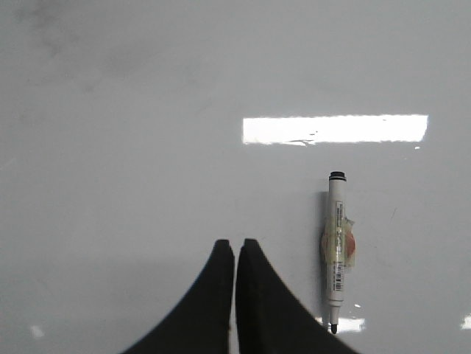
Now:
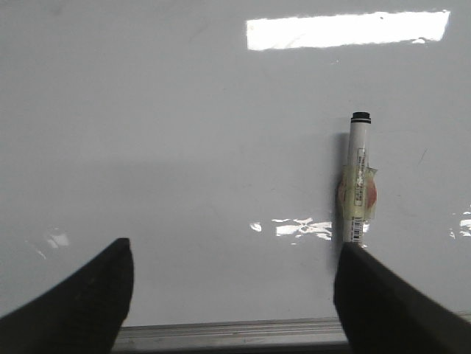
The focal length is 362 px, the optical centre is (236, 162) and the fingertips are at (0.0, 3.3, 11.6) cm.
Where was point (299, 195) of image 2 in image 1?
[287, 244]
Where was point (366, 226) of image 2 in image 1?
[348, 275]
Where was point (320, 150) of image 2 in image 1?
[305, 205]
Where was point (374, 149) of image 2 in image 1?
[351, 205]
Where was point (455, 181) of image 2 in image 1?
[424, 235]
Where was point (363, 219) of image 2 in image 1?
[343, 264]
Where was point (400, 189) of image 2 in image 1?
[376, 241]
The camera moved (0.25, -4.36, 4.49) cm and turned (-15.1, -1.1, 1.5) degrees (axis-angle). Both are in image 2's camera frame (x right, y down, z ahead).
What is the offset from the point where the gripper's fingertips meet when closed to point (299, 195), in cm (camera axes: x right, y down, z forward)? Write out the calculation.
Match in image 1: (287, 244)
Lens distortion: small
With the camera's turn undone = (287, 244) rotated by (15.1, 1.1, -1.5) degrees = (294, 146)
Parallax in y = 146 - 195 = -49 px
Pixels from centre = 146 - 162 = -16 px
Depth = (focal length * move down - pixels from centre * move ahead) / parallax = (362 * (-4.36) - (-16) * 4.49) / (-49) = (-1578.32 - (-71.84)) / (-49) = -1506.48 / (-49) = 30.7 cm
Right of the camera = (x - centre x) * depth / focal length = (299 - 236) * 30.7 / 362 = 5.3 cm
Down from the camera = (y - centre y) * depth / focal length = (195 - 162) * 30.7 / 362 = 2.8 cm
From the fingertips = (right, down, depth) - fingertips = (5.3, 2.8, 30.7) - (0.0, 3.3, 11.6) = (5.3, -0.5, 19.1) cm
Between the fingers? no
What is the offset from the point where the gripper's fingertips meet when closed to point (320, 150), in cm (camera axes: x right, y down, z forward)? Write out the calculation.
Match in image 1: (305, 205)
Lens distortion: small
With the camera's turn undone = (305, 205) rotated by (15.1, 1.1, -1.5) degrees = (312, 107)
Parallax in y = 107 - 150 = -43 px
Pixels from centre = 107 - 162 = -55 px
Depth = (focal length * move down - pixels from centre * move ahead) / parallax = (362 * (-4.36) - (-55) * 4.49) / (-43) = (-1578.32 - (-246.95)) / (-43) = -1331.37 / (-43) = 31.0 cm
Right of the camera = (x - centre x) * depth / focal length = (320 - 236) * 31.0 / 362 = 7.2 cm
Down from the camera = (y - centre y) * depth / focal length = (150 - 162) * 31.0 / 362 = -1.0 cm
From the fingertips = (right, down, depth) - fingertips = (7.2, -1.0, 31.0) - (0.0, 3.3, 11.6) = (7.2, -4.3, 19.4) cm
Between the fingers? no
